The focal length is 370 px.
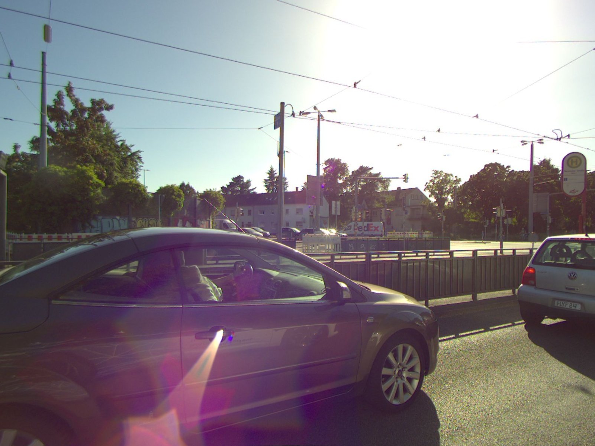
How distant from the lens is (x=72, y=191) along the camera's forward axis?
770 inches

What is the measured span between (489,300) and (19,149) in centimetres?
2754

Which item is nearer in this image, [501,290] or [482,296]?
[482,296]

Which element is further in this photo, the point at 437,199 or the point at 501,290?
the point at 437,199

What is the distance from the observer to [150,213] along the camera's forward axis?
932 inches

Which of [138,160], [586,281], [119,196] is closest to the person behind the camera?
[586,281]

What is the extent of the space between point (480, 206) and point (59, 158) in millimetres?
77708

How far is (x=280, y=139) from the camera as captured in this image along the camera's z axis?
16.8ft

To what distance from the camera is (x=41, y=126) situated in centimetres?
1946

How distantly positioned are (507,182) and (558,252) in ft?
220

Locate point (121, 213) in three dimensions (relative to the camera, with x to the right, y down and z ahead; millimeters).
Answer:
(-10622, -575, 21984)

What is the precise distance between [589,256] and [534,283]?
1.31 metres

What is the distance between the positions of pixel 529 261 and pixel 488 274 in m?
2.14

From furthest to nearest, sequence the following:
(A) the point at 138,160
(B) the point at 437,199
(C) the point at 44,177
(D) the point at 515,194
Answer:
(B) the point at 437,199 > (D) the point at 515,194 > (A) the point at 138,160 > (C) the point at 44,177

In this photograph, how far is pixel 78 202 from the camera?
1992 centimetres

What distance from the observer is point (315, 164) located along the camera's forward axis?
115ft

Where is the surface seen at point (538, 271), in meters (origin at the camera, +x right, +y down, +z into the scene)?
(3.67, 0.71, 5.62)

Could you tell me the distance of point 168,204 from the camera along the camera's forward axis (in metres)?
24.5

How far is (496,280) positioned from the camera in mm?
7928

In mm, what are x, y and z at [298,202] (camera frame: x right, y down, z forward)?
(114, -4182, 79301)

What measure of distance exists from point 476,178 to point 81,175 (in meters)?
66.5

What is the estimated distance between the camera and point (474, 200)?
222ft

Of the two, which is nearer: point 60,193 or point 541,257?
point 541,257
